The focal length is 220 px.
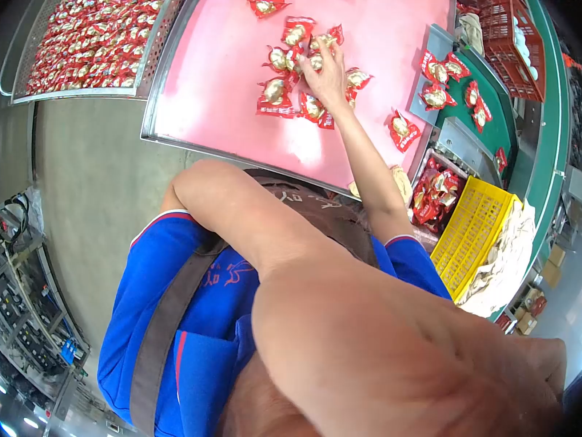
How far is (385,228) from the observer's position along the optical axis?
0.35 metres

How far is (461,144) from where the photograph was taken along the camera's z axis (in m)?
0.53

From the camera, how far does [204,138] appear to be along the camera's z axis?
0.56 m

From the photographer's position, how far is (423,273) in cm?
22.8

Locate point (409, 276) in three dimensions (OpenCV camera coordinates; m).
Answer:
(0.133, 0.064, 0.220)

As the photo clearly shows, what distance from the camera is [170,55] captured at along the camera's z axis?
440mm

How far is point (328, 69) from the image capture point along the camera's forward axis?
35.4 centimetres

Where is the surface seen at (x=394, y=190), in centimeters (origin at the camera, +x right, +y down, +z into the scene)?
(18.1, -5.0, 36.0)

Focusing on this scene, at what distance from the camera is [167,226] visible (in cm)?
20.8

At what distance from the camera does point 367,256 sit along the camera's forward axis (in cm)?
21.9

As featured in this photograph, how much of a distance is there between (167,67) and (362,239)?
65.9cm

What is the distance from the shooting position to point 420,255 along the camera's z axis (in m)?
0.26

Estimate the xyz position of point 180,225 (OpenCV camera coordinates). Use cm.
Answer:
(-11.1, 0.6, 20.6)

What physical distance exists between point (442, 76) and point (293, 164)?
0.54 meters
